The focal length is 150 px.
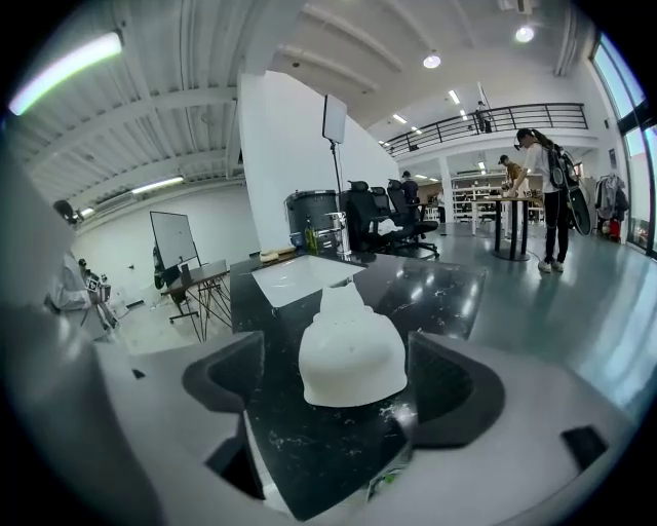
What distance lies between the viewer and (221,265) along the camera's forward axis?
65.09 inches

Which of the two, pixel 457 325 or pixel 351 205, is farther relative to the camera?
pixel 351 205

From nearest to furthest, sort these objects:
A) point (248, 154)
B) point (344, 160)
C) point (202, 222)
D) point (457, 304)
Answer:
point (457, 304), point (248, 154), point (344, 160), point (202, 222)

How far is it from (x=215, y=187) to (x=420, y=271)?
5.331m

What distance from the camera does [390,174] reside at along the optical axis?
3781 mm

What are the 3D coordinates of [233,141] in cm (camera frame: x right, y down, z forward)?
(-177.2, -218.5, 219.4)

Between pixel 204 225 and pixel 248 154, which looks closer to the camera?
pixel 248 154

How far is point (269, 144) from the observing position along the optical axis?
52.56 inches

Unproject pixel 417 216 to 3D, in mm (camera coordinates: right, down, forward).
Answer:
(1243, -599, 1969)

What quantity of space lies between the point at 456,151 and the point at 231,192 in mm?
7557

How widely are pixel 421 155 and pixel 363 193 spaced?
512.9 centimetres

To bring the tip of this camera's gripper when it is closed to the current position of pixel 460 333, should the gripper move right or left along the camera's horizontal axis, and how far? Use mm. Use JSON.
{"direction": "right", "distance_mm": 186}

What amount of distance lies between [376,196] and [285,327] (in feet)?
9.942

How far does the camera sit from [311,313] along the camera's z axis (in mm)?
289

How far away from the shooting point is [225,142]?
2424mm

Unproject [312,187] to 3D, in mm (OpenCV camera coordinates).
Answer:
(-214, -935, 1920)

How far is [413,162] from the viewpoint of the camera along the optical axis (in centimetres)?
513.8

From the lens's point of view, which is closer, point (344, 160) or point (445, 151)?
point (344, 160)

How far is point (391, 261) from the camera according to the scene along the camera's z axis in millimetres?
498

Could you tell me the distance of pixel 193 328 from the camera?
1.707m

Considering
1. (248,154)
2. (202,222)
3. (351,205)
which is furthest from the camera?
(202,222)

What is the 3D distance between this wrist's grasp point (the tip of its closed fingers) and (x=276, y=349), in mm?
149

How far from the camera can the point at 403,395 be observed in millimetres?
112

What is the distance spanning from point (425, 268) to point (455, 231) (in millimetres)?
4331

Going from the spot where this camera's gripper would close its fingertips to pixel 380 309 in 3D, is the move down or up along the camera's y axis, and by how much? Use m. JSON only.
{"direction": "down", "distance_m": 0.039}

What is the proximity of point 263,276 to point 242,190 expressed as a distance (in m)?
4.990

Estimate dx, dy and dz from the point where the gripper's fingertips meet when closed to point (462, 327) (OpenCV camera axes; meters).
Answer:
(0.197, 0.045, 0.063)
